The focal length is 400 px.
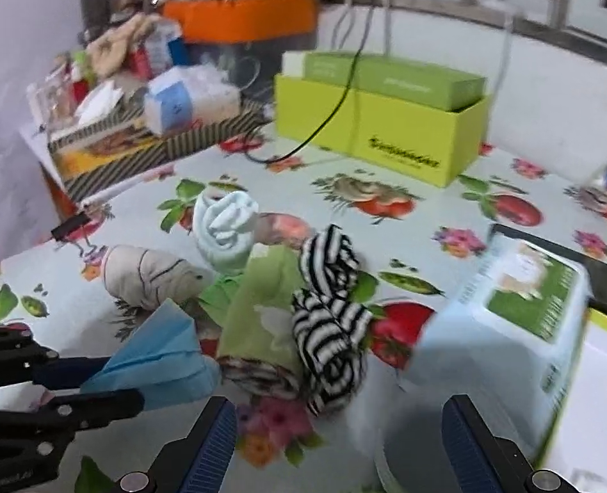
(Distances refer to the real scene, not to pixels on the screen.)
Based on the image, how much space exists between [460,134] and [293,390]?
353mm

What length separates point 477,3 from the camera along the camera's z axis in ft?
1.568

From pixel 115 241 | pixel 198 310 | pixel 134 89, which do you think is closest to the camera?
pixel 198 310

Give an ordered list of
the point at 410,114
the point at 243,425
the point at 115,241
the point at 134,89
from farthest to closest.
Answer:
the point at 134,89 > the point at 410,114 > the point at 115,241 > the point at 243,425

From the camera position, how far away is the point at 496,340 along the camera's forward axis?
0.197 meters

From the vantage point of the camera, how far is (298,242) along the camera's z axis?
32.8 centimetres

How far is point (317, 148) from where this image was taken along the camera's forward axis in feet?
1.763

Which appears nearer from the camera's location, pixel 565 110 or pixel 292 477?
pixel 292 477

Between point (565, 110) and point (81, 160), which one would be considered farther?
point (81, 160)

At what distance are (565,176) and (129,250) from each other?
56.5cm

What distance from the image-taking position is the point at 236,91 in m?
0.608

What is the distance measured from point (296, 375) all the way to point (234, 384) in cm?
4.9

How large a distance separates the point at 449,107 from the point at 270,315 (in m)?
0.307

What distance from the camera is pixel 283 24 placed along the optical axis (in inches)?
24.11

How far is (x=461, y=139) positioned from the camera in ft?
1.433

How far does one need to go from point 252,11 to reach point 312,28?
150 millimetres

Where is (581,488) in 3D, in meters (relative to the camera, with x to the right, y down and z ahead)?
(0.173, 0.146, 0.165)

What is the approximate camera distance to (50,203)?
1.039 metres

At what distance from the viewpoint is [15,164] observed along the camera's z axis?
2.991 ft

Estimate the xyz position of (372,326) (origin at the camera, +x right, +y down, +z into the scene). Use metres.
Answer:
(0.051, 0.059, 0.285)

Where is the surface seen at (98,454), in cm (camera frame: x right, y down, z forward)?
(-13.7, 12.8, 20.4)

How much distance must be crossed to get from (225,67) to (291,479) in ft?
2.201

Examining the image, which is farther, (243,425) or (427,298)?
(427,298)
